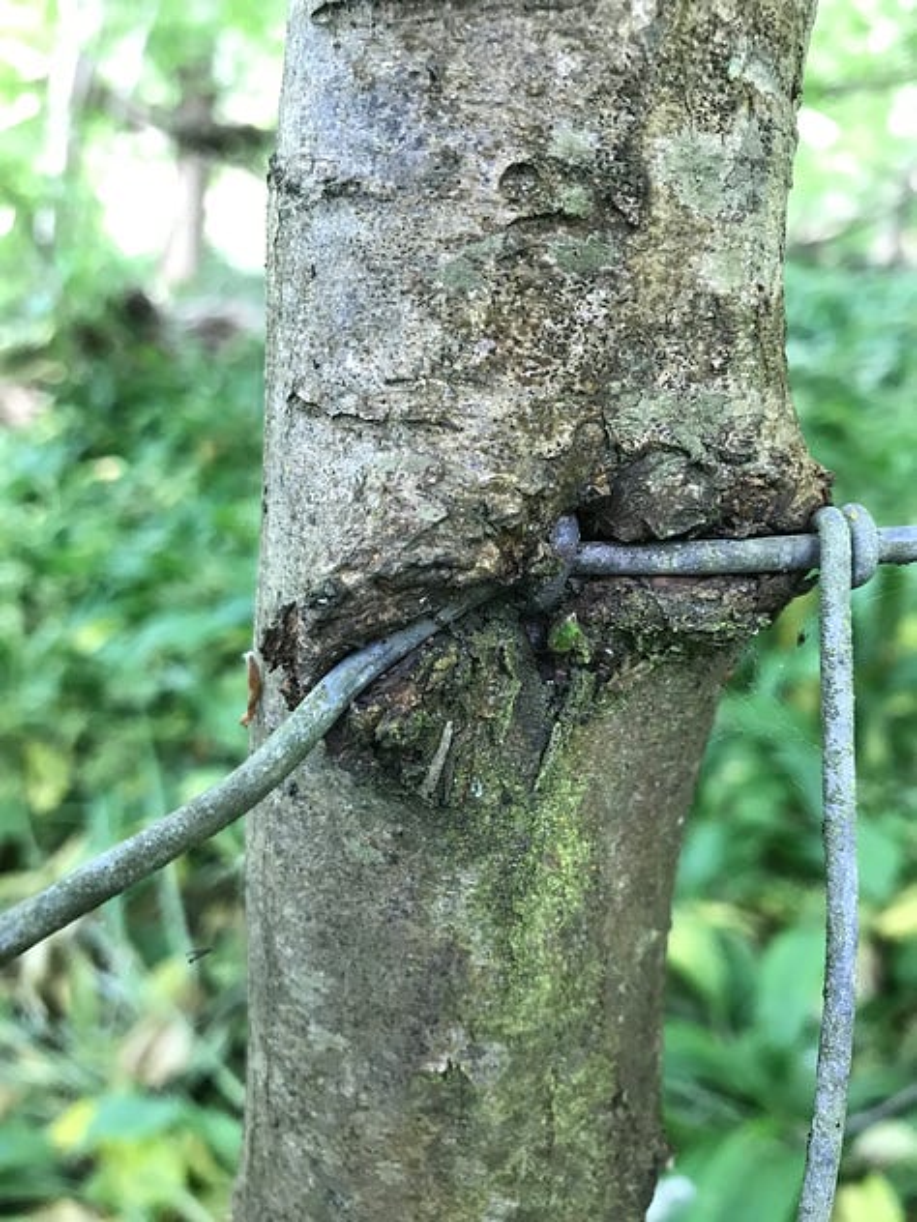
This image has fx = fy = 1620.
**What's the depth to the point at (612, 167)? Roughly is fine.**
15 cm

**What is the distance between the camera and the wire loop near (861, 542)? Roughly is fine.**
16 cm

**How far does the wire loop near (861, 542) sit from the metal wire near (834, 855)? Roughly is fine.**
3 cm

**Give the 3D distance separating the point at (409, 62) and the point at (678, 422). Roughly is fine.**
4 cm

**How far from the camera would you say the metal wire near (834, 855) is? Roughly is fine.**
15 cm

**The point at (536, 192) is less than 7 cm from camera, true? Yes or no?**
no

